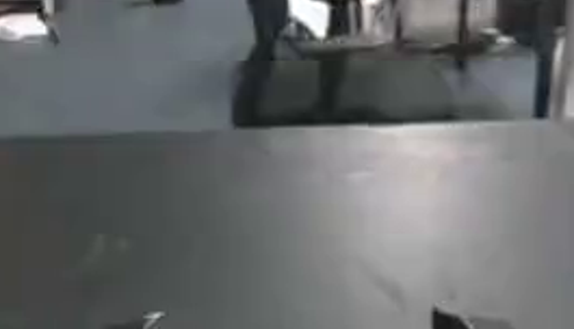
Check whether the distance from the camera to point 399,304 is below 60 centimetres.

Yes

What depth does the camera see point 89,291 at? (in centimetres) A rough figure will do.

Point 89,291 sits about 41 centimetres away.

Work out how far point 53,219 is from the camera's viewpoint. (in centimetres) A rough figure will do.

Approximately 50 centimetres.

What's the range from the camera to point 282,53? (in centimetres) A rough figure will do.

164 centimetres, roughly.

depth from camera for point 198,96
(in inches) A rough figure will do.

Roughly 133 inches from the viewpoint.

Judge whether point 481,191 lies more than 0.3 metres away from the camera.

Yes

